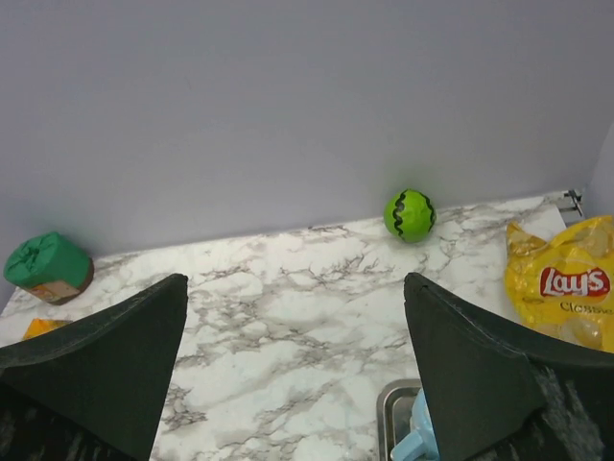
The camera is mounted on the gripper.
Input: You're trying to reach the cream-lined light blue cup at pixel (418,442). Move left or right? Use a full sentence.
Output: In the photo, the cream-lined light blue cup at pixel (418,442) is found to the right of the gripper.
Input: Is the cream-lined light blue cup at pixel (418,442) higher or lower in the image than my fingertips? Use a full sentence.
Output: In the image, the cream-lined light blue cup at pixel (418,442) appears lower than the fingertips.
